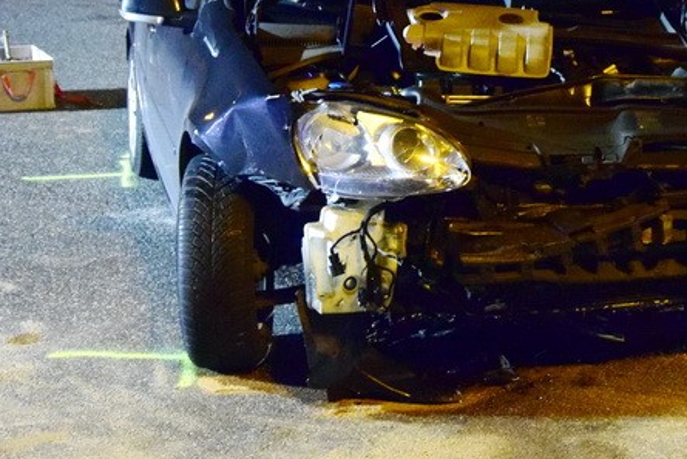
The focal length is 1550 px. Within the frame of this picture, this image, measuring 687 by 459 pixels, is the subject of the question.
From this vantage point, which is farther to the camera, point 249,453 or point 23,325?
point 23,325

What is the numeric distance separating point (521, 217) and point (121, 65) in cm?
699

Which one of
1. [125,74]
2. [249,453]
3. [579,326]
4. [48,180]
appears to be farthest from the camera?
[125,74]

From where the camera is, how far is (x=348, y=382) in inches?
196

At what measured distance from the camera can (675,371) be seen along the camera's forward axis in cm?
516

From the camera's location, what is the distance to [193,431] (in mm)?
4741

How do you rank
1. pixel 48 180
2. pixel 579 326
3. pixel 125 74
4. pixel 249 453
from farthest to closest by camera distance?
pixel 125 74 > pixel 48 180 > pixel 579 326 > pixel 249 453

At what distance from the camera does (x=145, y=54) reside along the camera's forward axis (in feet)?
22.5

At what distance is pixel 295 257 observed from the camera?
5228 mm

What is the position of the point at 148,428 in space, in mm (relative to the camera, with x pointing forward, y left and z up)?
(4770, 583, -596)

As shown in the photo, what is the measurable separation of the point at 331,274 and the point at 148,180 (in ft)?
10.8

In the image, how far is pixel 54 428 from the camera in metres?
4.79

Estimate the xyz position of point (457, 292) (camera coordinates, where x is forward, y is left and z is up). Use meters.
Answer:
(4.72, -0.35, -0.19)

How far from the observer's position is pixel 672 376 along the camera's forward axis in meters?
5.12

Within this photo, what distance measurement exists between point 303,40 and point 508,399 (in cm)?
149

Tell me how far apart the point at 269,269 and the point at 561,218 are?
3.46 feet

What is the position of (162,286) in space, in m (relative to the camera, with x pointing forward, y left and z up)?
(6.14, 0.70, -0.22)

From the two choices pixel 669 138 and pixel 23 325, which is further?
pixel 23 325

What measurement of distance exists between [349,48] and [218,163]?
64cm

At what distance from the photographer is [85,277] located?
6279mm

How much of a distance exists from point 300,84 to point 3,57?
16.9 ft

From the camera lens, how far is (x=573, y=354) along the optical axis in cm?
530

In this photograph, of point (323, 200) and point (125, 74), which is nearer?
point (323, 200)
